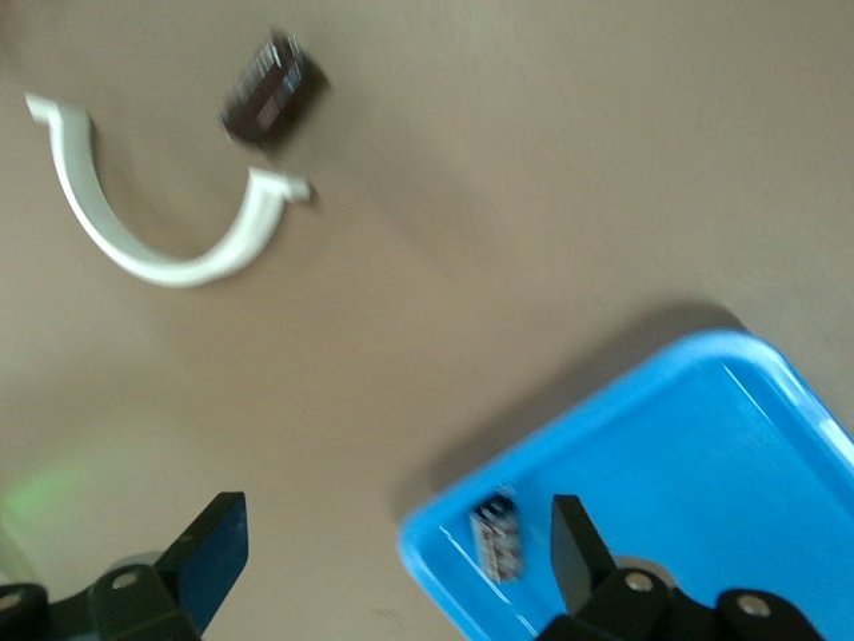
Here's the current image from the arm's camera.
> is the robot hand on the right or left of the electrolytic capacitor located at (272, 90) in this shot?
right
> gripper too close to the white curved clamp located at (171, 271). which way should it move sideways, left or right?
right
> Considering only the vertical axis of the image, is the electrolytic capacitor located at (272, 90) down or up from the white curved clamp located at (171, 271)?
up
